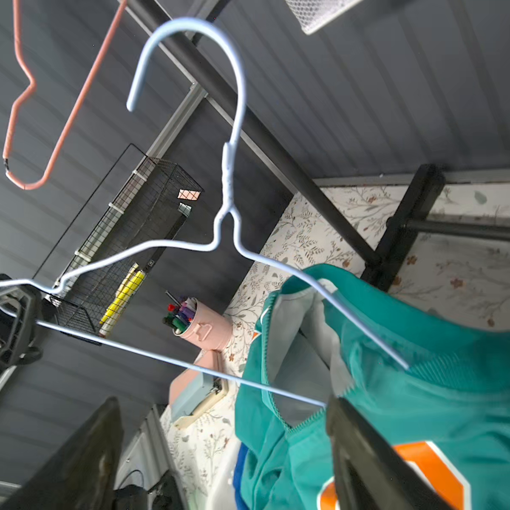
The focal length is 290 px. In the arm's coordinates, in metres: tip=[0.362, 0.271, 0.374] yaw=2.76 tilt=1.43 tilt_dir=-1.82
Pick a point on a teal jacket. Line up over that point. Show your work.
Teal jacket: pixel (463, 415)
Spot straight below the gripper: below the picture
Gap right in the picture ~ 0.043 m
Gap up in the picture ~ 0.044 m
Picture right, in the arm's axes = (cos(yaw), sin(yaw)) = (cos(2.76), sin(2.76)) = (-0.928, 0.372)
Picture up, in the arm's axes = (-sin(yaw), cos(yaw)) = (-0.372, -0.928)
Move = gap right * picture right + gap up * picture up = 0.043 * (-0.928, 0.372) + 0.044 * (-0.372, -0.928) = (-0.056, -0.025) m
New position = tip + move = (0.362, 0.271) + (-0.056, -0.025) = (0.306, 0.246) m
Length of the move = sqrt((-0.056)**2 + (-0.025)**2) = 0.061 m
Lined up before moving (within 0.02 m)? 0.061 >= 0.02, so no
